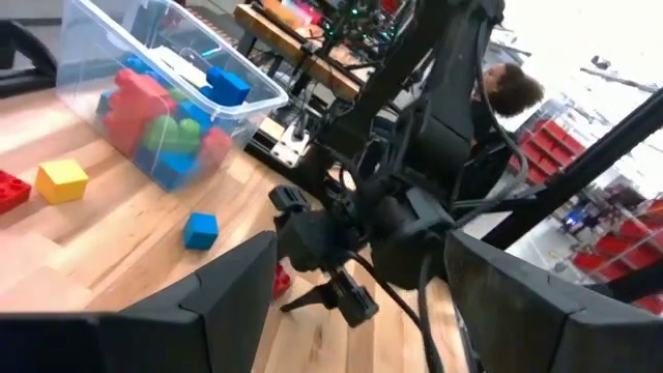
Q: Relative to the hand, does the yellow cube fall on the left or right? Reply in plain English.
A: Compared with the jaws, the yellow cube is off to the left.
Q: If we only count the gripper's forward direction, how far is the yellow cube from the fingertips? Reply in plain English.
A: The forward offset of the yellow cube from the gripper's fingertips along the tool axis is 8.1 inches.
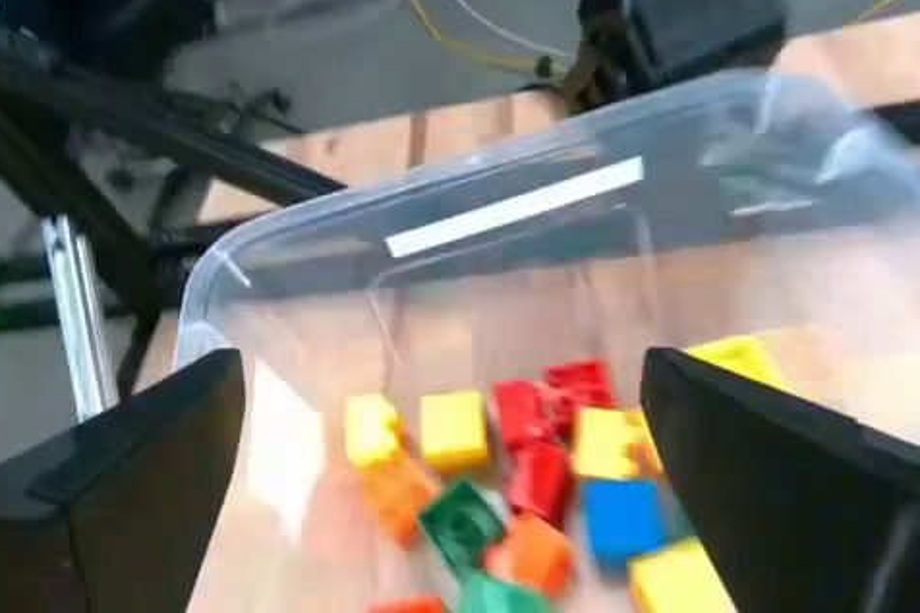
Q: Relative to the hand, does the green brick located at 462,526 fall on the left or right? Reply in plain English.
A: Compared with the jaws, the green brick located at 462,526 is off to the right.
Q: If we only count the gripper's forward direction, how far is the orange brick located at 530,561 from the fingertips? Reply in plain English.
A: The forward offset of the orange brick located at 530,561 from the gripper's fingertips along the tool axis is 4.0 inches.
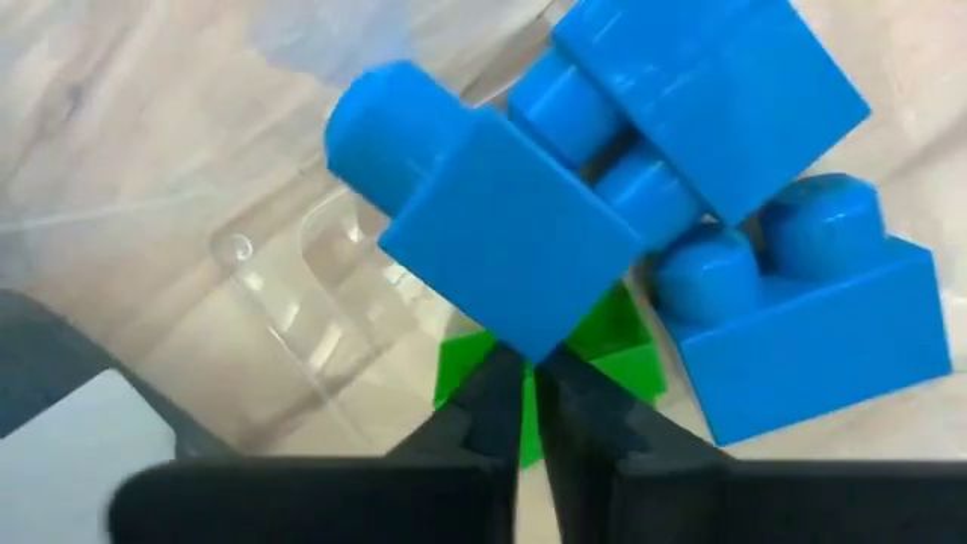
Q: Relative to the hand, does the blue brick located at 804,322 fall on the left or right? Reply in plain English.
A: Compared with the jaws, the blue brick located at 804,322 is off to the right.
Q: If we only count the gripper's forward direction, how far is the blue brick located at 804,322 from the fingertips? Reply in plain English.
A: The forward offset of the blue brick located at 804,322 from the gripper's fingertips along the tool axis is 0.6 inches.
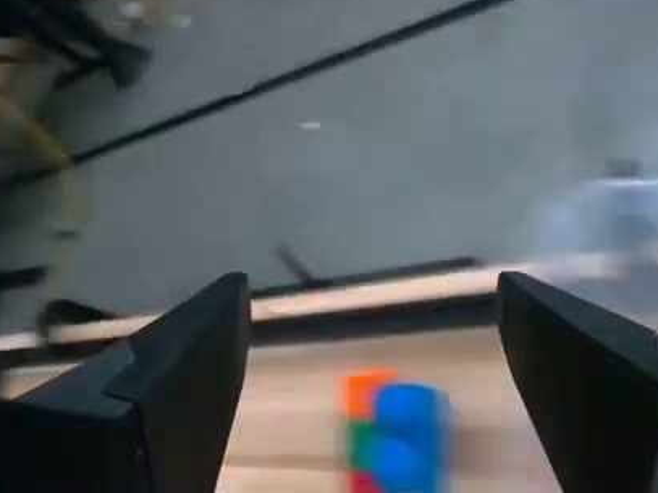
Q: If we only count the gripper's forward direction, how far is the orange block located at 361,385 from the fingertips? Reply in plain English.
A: The forward offset of the orange block located at 361,385 from the gripper's fingertips along the tool axis is 8.5 inches.
